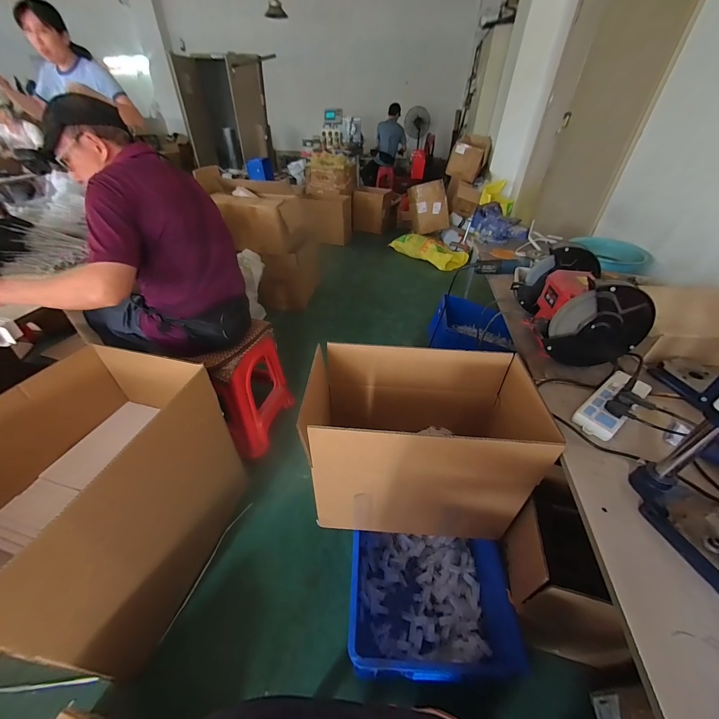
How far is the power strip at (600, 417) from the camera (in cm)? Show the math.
Opposite edges: (629, 374), (582, 431)
Actual size ≈ 16.8 cm
Size in pixels = sqrt((629 - 582)^2 + (431 - 374)^2) = 74 px
Focal length ≈ 310 px
Depth = focal length * actual size / size in pixels = 310 * 16.8 / 74 = 70.4 cm
